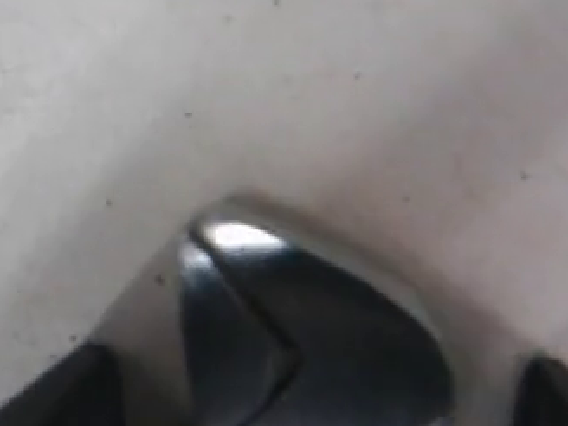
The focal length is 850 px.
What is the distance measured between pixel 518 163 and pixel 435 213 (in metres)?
0.01

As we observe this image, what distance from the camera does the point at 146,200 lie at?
0.375 ft

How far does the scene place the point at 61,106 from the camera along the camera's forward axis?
0.11 meters

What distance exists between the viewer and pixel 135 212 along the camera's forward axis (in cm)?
11.5

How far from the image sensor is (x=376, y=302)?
10.7 centimetres

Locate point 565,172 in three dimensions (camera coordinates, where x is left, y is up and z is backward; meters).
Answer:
(-0.036, 0.005, -0.110)

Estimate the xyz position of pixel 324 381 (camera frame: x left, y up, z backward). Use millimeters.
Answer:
(-5, -22, -111)

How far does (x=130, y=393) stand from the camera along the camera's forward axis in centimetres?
12.3

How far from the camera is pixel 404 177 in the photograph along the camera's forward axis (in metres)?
0.11

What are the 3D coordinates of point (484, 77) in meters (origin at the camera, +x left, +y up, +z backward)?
(-0.025, 0.017, -0.107)

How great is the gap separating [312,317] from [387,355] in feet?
0.04

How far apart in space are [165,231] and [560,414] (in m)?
0.06

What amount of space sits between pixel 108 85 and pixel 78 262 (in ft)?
0.08

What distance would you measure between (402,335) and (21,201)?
2.11 inches

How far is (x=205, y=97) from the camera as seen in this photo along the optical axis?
0.11 m

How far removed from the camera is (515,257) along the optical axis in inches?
4.46

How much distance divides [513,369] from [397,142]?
0.119 ft

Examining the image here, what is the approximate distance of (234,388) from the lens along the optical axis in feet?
0.37
